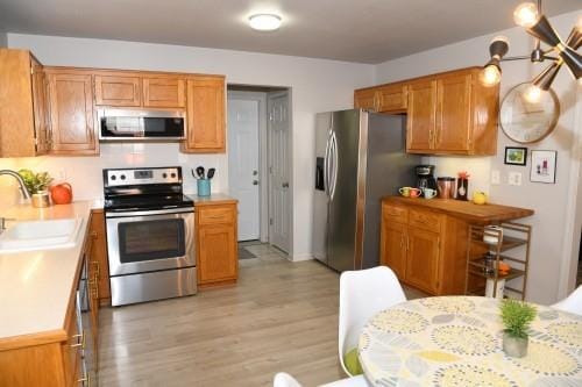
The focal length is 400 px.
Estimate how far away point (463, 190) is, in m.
4.023
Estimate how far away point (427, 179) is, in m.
4.352
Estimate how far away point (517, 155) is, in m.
3.537
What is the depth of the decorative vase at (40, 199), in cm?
351.8
